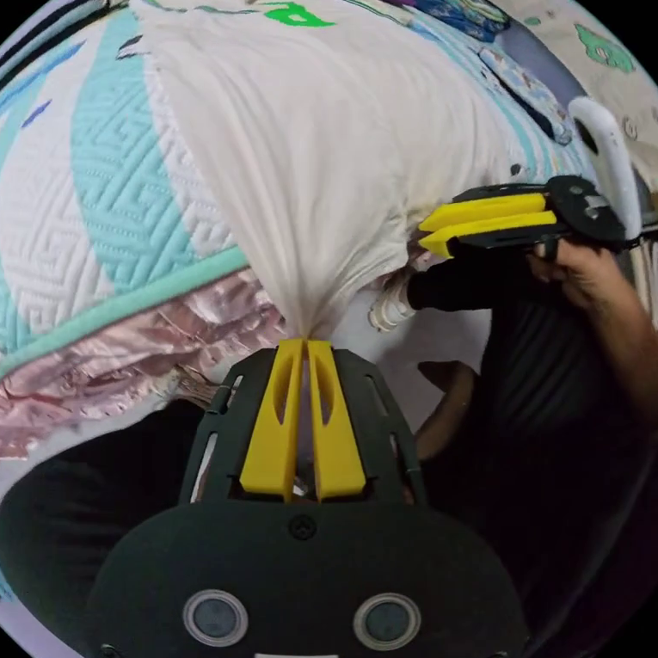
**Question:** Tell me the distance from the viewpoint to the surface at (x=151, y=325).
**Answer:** Maybe 15.4 centimeters.

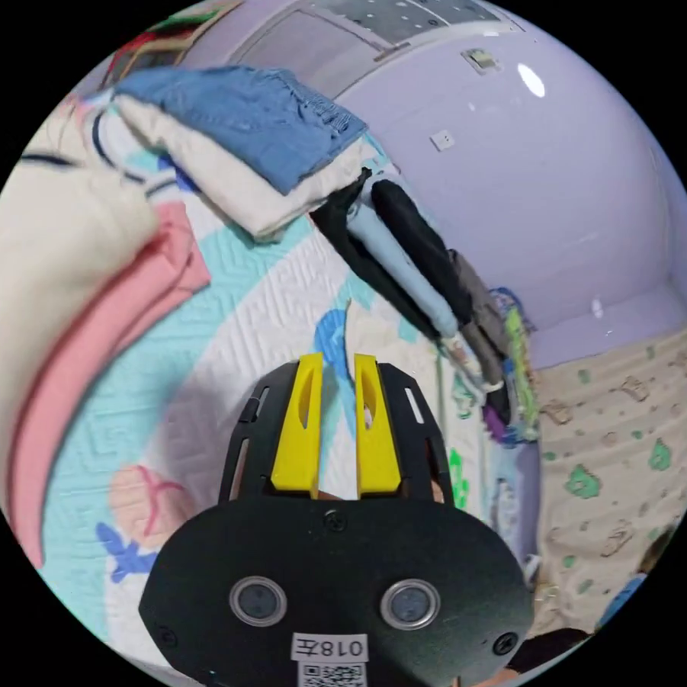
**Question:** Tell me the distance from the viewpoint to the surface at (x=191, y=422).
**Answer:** Maybe 10.7 centimeters.

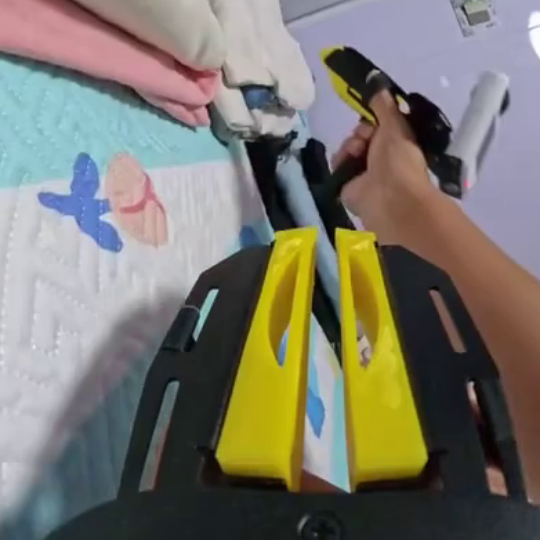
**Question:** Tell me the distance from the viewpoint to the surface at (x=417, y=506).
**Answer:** Maybe 4.9 centimeters.

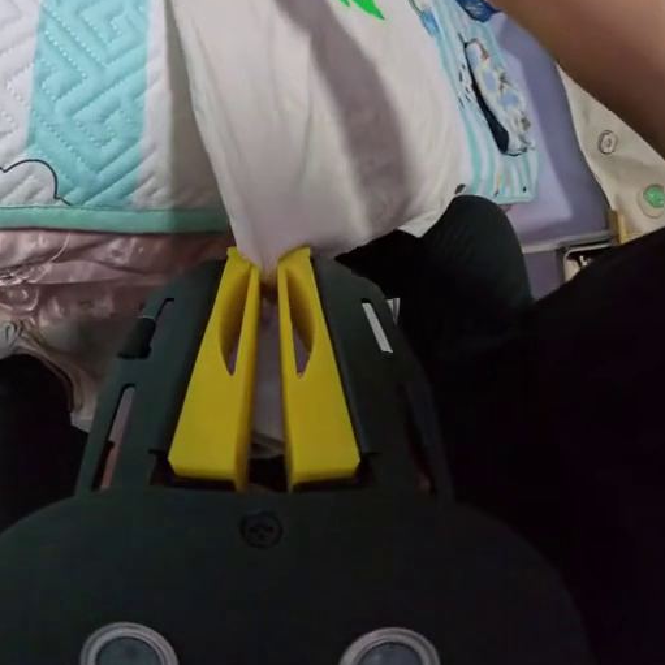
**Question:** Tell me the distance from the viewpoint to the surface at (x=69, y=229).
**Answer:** Maybe 16.0 centimeters.

